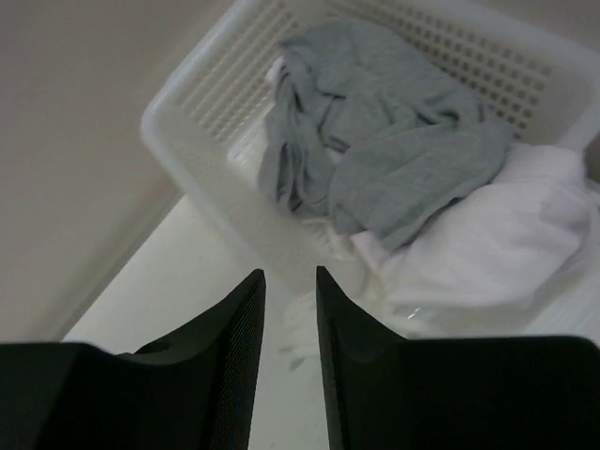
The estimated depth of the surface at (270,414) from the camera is 0.365 m.
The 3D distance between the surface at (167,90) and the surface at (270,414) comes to 0.333 m.
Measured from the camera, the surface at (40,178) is 0.382 m away.
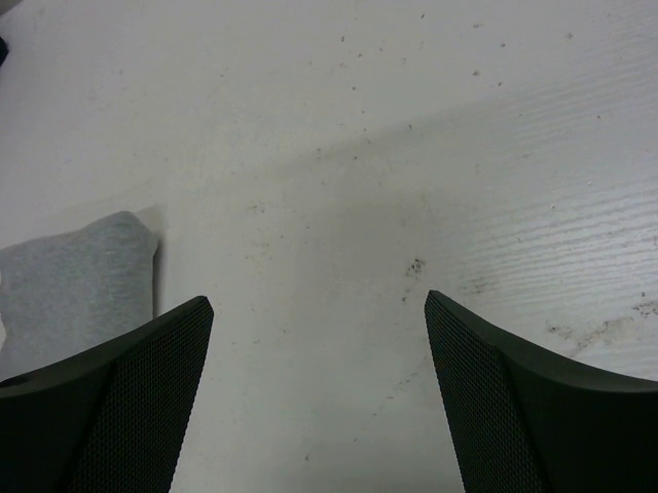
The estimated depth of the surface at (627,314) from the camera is 0.166 m.
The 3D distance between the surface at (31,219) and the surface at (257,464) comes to 0.339 m.
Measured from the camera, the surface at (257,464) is 0.227 m away.
